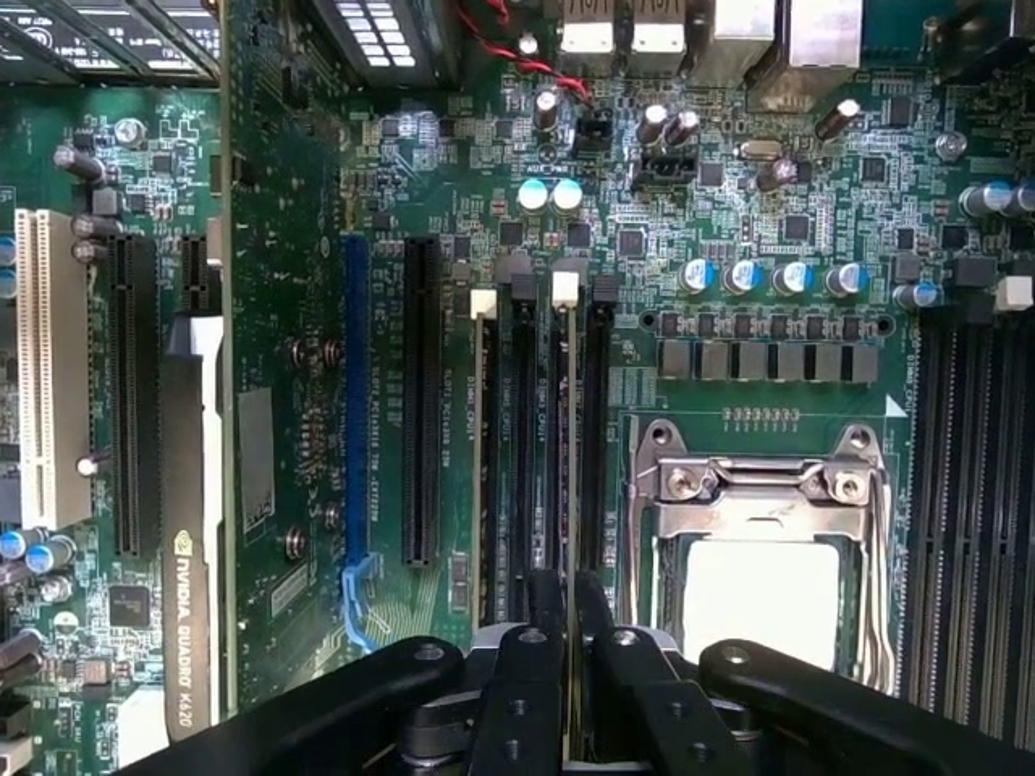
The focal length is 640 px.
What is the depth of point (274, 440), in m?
0.128
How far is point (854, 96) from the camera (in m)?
0.174
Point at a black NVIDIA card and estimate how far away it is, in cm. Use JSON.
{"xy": [191, 535], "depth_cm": 11.3}
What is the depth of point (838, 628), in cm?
17.8
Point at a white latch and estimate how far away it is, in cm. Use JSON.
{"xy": [565, 290], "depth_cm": 16.0}
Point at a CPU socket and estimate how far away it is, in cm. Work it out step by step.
Position in the image: (760, 566)
Edges: (626, 551), (888, 558)
Span in pixels = √((888 − 626)² + (558 − 551)²) = 262 px
Physical span ≈ 7.4 cm
Distance = focal length × physical span / span in pixels = 640 × 7.4 / 262 = 18.1 cm
